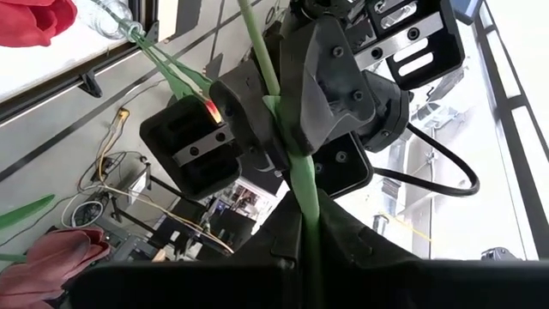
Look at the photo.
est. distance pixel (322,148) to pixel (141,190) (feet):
11.8
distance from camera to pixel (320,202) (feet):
0.3
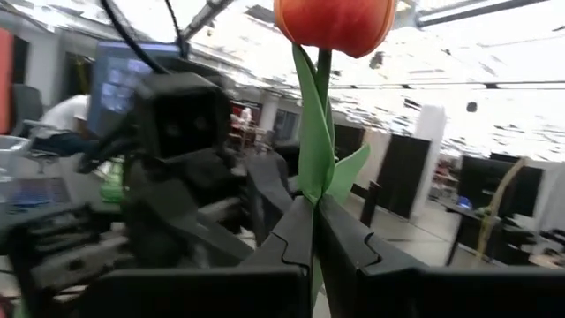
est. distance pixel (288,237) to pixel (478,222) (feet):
10.0
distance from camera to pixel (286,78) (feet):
17.5
